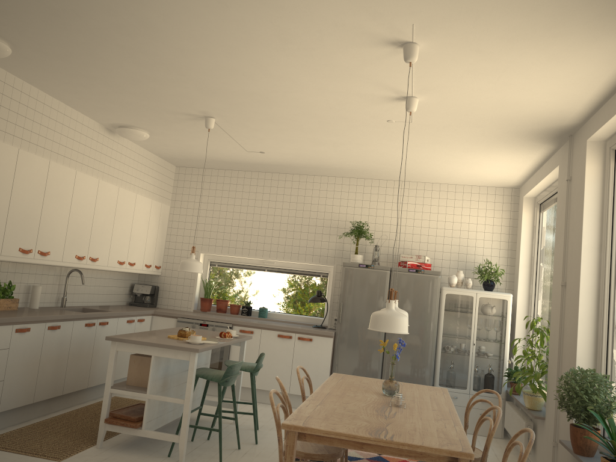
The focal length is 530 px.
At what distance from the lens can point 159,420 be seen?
14.4 ft

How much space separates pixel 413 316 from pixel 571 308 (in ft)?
7.28

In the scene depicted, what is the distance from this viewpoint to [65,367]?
16.6ft

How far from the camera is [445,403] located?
3494 mm

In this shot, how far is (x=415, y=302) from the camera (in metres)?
6.13

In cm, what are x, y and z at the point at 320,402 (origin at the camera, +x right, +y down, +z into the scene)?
(8, 103, 312)

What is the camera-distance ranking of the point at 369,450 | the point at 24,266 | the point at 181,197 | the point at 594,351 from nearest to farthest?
the point at 369,450, the point at 594,351, the point at 24,266, the point at 181,197

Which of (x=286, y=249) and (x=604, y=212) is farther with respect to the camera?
(x=286, y=249)

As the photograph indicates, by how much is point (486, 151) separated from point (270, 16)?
2.95 meters

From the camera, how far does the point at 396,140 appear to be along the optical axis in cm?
511

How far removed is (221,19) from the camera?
10.1ft

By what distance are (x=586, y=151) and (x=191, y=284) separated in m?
5.04

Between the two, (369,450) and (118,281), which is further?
(118,281)

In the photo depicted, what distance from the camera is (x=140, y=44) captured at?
3549 mm

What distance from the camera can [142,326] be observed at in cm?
645

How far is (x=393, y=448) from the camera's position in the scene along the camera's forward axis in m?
2.58

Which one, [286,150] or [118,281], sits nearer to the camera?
[286,150]

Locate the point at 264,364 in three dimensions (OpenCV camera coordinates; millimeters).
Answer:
(-517, 1633, 6323)

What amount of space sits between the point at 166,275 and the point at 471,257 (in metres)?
4.03

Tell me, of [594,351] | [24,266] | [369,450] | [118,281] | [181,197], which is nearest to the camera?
[369,450]

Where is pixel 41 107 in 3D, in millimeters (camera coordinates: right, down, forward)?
(-2385, -1070, 4769)

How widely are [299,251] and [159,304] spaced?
207 cm

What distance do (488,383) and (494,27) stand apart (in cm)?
428
